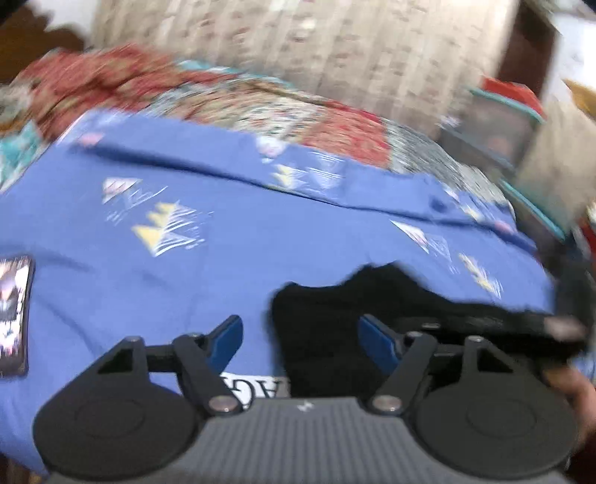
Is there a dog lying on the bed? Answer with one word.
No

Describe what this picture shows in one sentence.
A black gripper is in front of a bed covered with a blue patterned sheet, with a piece of black fabric near the gripper, a phone at the left edge, a colorful patterned cover at the back, and a light curtain behind.

Camera distance of the blue patterned bedsheet at pixel (186, 268), in centimeters? A rough figure will do. Use a full sentence.
As far as I can tell, the blue patterned bedsheet at pixel (186, 268) is 30 centimetres from the camera.

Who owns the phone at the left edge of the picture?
I can't tell from the photo who owns the phone.

